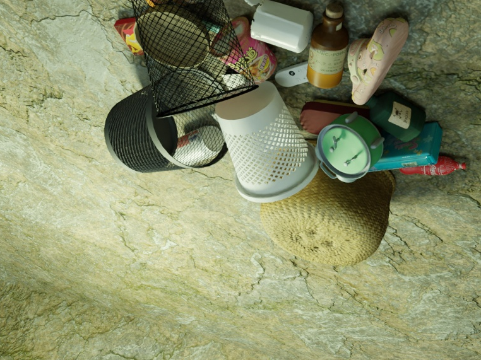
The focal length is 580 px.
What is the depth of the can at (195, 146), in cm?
145.5
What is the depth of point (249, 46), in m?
1.077
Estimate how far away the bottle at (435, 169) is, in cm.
124.7
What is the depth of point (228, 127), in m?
1.366
